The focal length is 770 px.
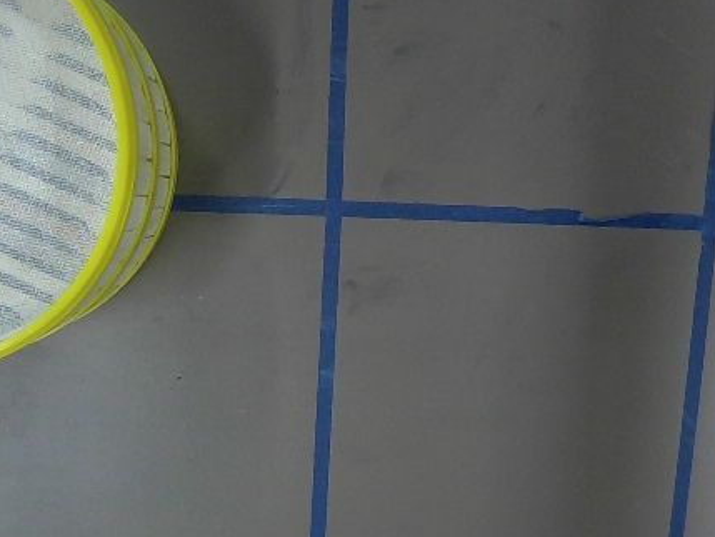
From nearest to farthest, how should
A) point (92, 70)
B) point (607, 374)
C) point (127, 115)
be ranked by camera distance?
point (127, 115) < point (92, 70) < point (607, 374)

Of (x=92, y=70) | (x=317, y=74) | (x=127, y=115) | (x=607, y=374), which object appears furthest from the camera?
(x=607, y=374)

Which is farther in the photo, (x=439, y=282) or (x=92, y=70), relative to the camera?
(x=439, y=282)

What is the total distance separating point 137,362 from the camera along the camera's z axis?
47.2 cm

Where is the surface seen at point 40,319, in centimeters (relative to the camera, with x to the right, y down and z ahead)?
(-13.8, 2.2, 32.9)

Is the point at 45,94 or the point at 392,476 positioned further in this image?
the point at 392,476

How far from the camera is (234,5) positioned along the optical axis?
45.8 cm

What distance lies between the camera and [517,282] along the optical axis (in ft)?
1.59

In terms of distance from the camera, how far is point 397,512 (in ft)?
1.61

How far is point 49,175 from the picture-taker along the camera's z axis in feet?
1.22

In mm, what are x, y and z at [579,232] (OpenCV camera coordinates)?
(137, -22, 485)

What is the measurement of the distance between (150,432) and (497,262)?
24.2cm

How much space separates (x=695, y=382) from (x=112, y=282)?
366 mm

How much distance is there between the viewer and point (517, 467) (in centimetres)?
49.6

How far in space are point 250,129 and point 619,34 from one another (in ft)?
0.75

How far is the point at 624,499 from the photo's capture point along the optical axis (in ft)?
1.65

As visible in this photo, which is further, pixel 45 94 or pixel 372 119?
pixel 372 119

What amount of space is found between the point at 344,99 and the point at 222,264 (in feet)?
0.41

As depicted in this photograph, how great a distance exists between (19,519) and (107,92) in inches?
11.14

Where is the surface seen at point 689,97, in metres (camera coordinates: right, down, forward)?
(0.202, -0.104, 0.483)

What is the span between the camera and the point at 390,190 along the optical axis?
47.4cm

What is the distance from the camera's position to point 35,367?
1.533 feet

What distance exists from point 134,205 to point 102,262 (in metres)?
0.03
